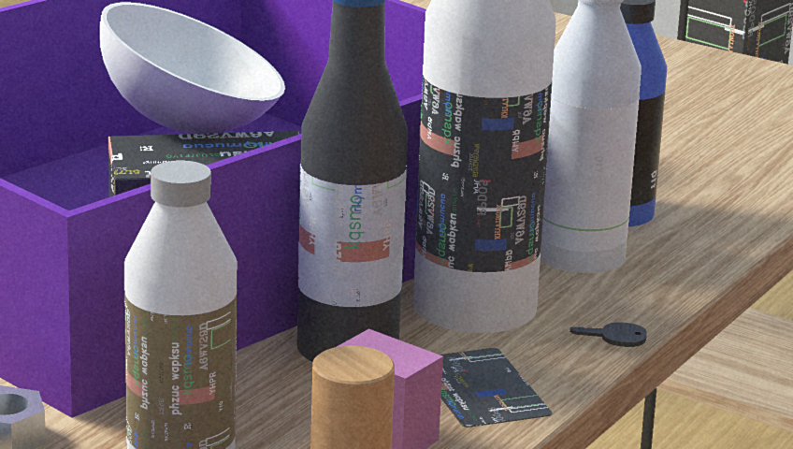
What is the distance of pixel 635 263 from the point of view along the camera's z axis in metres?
1.48

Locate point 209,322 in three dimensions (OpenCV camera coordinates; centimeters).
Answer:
(-9.5, 5.0, 116.7)

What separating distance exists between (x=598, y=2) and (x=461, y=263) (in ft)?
0.61

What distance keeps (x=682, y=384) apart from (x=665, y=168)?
3.104ft

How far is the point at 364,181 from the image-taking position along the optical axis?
1.28m

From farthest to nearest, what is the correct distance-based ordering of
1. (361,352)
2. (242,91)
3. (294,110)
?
(294,110)
(242,91)
(361,352)

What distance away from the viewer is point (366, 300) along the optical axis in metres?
1.31

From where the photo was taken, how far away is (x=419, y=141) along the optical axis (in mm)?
1407

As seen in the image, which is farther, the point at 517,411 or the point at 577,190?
the point at 577,190

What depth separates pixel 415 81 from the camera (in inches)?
61.87

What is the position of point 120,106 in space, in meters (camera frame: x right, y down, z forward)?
(-0.195, -0.083, 1.621)

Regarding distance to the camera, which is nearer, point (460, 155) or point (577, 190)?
point (460, 155)

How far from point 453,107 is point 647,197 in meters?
0.25

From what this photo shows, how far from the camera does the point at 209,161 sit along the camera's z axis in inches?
55.25

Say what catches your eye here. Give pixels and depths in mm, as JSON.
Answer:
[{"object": "bottle", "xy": [180, 319], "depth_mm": 1161}, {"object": "bowl", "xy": [189, 61], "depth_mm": 1507}]

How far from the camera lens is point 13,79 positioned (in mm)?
1543

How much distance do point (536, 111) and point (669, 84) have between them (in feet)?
1.56

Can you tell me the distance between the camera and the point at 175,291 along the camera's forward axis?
1.16 metres
